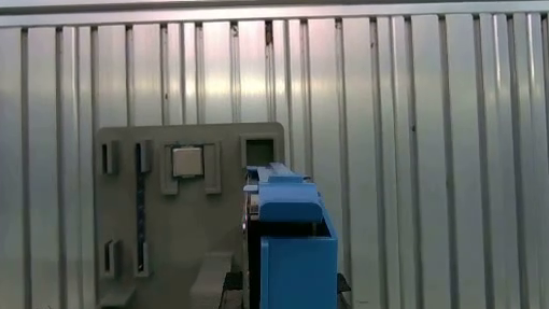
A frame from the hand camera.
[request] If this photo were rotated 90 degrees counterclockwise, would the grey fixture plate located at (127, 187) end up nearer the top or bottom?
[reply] Bottom
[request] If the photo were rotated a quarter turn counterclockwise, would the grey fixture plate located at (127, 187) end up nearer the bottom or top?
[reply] Bottom
